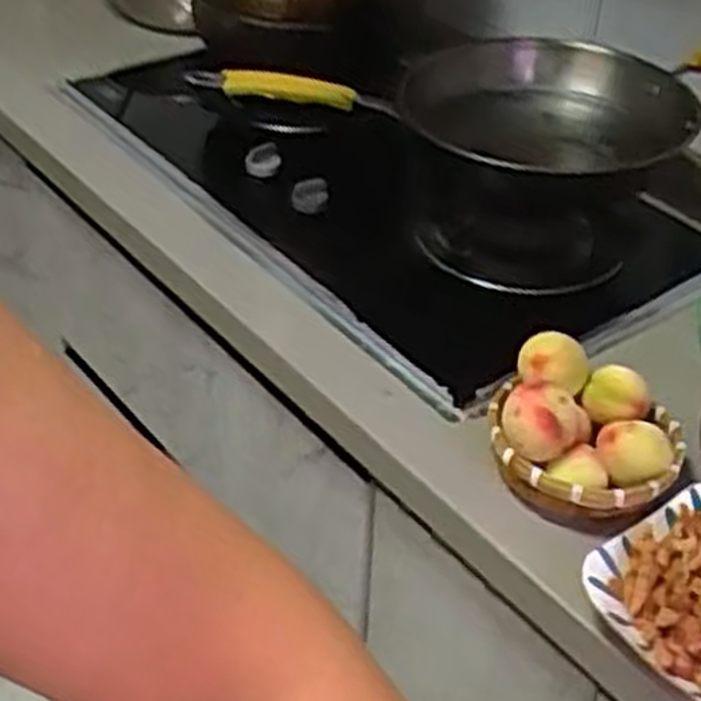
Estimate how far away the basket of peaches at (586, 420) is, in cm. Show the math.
Opposite edges: (498, 389), (674, 486)
Real size ≈ 16.4 cm
Apparent size = √((674 − 498)² + (486 − 389)²) = 201 px
Focal length ≈ 1060 px
Depth = focal length × real size / apparent size = 1060 × 16.4 / 201 = 86.5 cm
